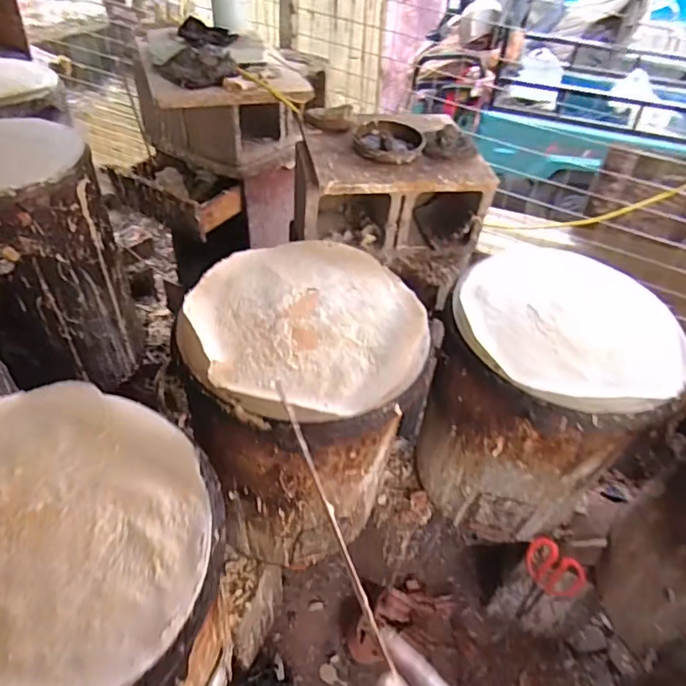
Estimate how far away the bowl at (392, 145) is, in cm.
106.9
